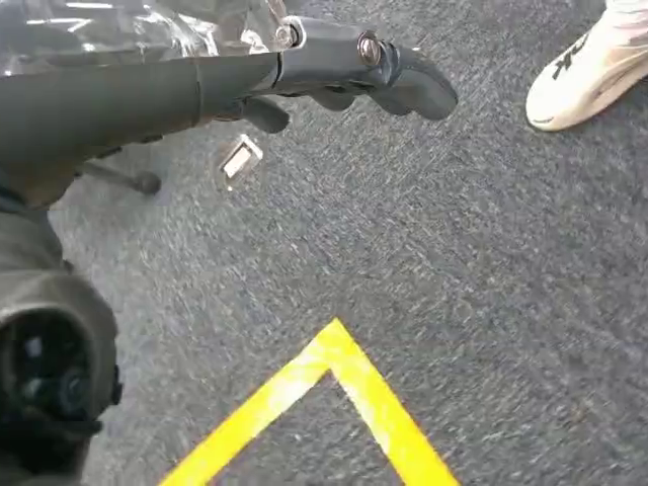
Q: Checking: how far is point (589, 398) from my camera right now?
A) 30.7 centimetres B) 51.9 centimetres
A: B)
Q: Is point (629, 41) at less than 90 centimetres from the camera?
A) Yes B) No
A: A)
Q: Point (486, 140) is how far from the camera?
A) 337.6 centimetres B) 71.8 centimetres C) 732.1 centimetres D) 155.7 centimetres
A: B)
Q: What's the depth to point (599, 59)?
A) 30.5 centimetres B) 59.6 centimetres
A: B)
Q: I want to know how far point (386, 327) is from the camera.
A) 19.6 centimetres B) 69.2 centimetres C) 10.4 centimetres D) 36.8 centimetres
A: B)
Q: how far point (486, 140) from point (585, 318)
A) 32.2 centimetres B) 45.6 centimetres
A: A)
